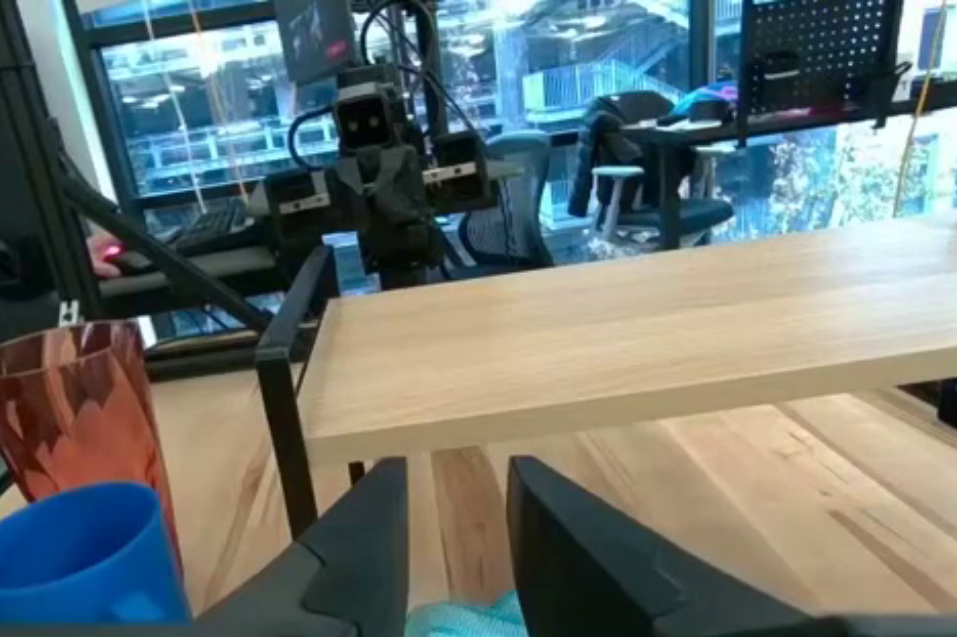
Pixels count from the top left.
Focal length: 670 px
measured fingertip distance to the blue mug (centimeters):
22.7
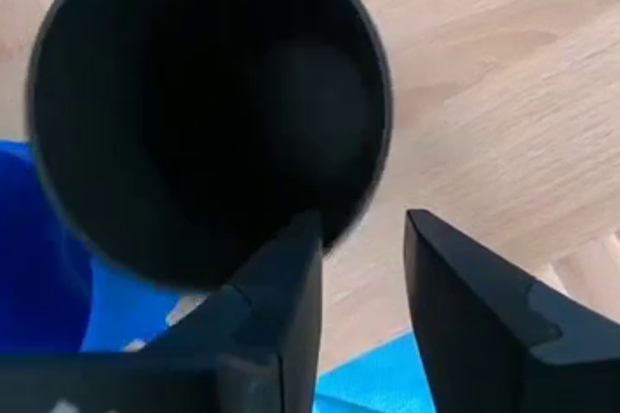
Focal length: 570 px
measured fingertip distance to the light-blue cloth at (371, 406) (centimeters):
28.9
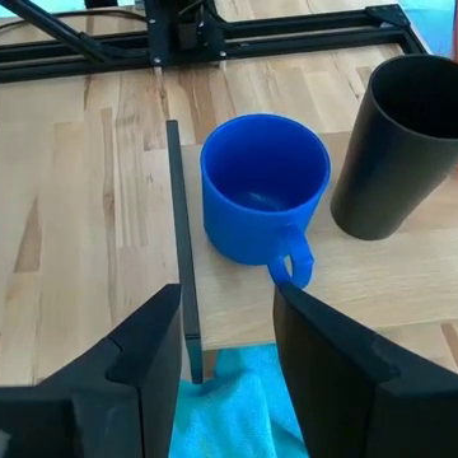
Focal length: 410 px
measured fingertip distance to the blue mug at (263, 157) (centimeters):
23.2
